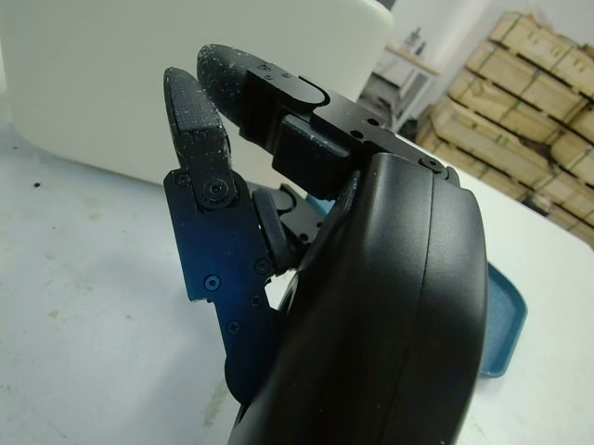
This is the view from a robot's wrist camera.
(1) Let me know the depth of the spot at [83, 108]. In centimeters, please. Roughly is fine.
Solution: Roughly 18 centimeters from the viewpoint.
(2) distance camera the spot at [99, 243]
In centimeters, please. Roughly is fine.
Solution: Somewhere near 16 centimeters.
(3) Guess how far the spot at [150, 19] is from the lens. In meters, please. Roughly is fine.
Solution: Close to 0.15 meters.
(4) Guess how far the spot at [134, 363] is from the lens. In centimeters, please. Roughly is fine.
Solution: That's 13 centimeters.
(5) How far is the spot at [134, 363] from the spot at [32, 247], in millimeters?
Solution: Just about 84 millimeters.
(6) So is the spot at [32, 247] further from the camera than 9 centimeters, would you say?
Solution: yes
